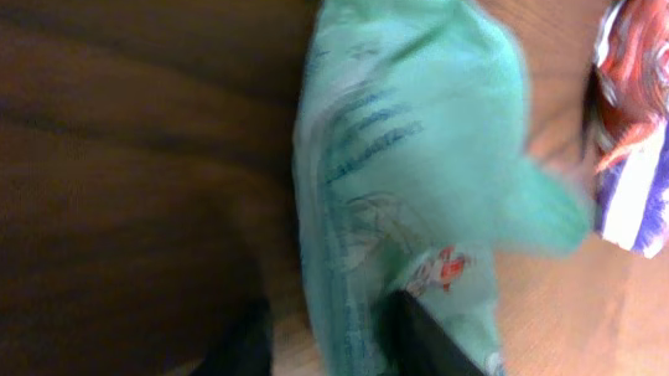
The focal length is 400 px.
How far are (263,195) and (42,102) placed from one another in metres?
0.047

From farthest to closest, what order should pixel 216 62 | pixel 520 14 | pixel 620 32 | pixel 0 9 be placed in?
pixel 620 32
pixel 520 14
pixel 216 62
pixel 0 9

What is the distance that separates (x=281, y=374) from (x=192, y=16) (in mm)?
88

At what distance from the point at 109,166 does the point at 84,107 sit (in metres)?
0.011

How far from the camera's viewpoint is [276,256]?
99 mm

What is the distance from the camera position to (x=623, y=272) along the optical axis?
1.744 ft

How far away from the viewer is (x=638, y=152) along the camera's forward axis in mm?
309

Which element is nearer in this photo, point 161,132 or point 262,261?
point 161,132

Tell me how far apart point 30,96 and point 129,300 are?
0.039 metres

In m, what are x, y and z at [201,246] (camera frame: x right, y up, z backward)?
(-0.028, -0.012, -0.084)

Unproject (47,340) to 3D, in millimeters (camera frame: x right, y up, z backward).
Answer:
(-48, -25, -65)

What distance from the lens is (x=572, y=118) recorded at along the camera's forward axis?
0.900 feet

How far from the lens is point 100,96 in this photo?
66mm

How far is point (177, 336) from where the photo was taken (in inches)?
3.25

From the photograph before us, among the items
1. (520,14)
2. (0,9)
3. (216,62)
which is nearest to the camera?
(0,9)

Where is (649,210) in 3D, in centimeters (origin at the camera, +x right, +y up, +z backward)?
(25.0, -1.8, -32.5)

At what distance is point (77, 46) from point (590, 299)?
46.4 cm

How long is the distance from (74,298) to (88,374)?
1.5 cm

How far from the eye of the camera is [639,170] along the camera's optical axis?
1.035ft

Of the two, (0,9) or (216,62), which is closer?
(0,9)

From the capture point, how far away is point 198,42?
7.8 centimetres

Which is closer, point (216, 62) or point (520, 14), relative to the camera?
point (216, 62)

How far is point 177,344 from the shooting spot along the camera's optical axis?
0.083 meters
